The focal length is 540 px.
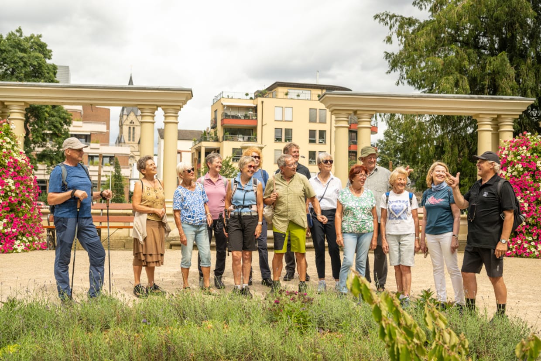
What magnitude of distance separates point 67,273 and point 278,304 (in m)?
2.59

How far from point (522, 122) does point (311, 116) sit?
43161 millimetres

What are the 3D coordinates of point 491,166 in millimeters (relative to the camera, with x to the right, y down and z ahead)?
(2315, -147, 5672)

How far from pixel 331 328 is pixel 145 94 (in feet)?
31.0

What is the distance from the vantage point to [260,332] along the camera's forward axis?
4457mm

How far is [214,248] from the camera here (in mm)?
12500

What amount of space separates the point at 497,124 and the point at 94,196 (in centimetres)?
1123

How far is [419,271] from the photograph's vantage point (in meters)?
9.68

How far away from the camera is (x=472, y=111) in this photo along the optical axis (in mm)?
13664

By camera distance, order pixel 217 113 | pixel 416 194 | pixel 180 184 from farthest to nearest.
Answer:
pixel 217 113
pixel 416 194
pixel 180 184

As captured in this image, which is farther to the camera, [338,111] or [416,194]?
[416,194]

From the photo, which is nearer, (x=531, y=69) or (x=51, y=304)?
(x=51, y=304)

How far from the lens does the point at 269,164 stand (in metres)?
59.4

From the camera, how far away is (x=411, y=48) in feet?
65.9

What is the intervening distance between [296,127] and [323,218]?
53928mm

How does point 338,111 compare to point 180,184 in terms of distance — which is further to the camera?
point 338,111

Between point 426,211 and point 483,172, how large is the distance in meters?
0.97

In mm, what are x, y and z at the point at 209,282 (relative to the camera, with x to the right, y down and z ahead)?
(-892, 1490, 7922)

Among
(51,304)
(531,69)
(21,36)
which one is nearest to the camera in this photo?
(51,304)

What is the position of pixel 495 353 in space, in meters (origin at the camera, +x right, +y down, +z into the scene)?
(1.79, 1.37, 4.29)

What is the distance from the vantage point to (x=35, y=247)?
12227mm

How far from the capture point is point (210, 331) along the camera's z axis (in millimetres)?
4488

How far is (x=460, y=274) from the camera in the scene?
621 centimetres
